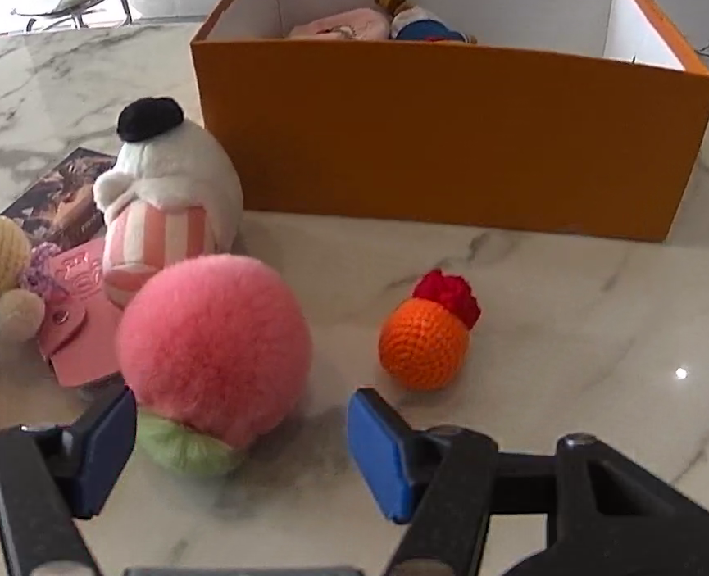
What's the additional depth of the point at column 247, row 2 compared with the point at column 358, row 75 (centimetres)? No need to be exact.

8cm

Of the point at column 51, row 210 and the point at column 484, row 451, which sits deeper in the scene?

the point at column 51, row 210

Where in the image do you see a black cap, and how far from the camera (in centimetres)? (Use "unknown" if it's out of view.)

column 150, row 120, 28cm

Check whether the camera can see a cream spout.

no

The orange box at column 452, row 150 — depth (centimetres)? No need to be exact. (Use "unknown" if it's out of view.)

33cm

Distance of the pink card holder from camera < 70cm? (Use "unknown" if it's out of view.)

yes

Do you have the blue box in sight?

no

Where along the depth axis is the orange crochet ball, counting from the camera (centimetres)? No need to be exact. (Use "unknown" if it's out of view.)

27cm

